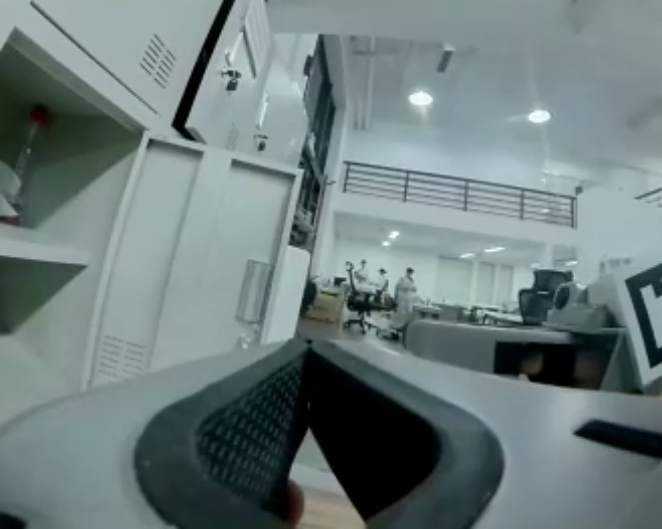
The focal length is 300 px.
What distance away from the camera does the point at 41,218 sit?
16.29 inches

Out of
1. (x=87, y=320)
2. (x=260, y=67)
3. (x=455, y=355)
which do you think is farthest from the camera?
(x=260, y=67)

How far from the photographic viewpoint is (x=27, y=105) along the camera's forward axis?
36.7cm

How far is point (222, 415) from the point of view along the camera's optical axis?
7.2 centimetres

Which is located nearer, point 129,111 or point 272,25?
point 129,111

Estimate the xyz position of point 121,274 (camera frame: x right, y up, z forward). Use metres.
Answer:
(-0.315, -0.029, 0.409)

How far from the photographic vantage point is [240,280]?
447 millimetres

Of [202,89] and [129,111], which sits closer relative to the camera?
[129,111]

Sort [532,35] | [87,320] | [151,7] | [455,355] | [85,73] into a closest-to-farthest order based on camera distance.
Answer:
[455,355] → [85,73] → [151,7] → [87,320] → [532,35]

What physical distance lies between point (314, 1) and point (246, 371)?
2010 mm

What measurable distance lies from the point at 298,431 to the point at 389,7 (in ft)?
6.502

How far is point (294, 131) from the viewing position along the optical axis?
1183 mm

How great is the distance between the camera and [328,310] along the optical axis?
4.199 meters

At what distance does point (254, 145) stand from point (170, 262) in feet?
1.556

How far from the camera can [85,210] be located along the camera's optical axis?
1.346 feet

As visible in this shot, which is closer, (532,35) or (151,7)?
(151,7)

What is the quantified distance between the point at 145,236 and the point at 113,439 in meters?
0.444

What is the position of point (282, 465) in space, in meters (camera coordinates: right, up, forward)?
(-0.015, -0.071, 0.101)

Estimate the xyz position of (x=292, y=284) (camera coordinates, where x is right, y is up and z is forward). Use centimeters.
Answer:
(-16.6, -9.1, 135.0)

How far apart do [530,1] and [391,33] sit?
0.873 meters

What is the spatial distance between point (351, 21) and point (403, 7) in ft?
1.066

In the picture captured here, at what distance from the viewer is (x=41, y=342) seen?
410 mm

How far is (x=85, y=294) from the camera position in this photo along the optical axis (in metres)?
0.405
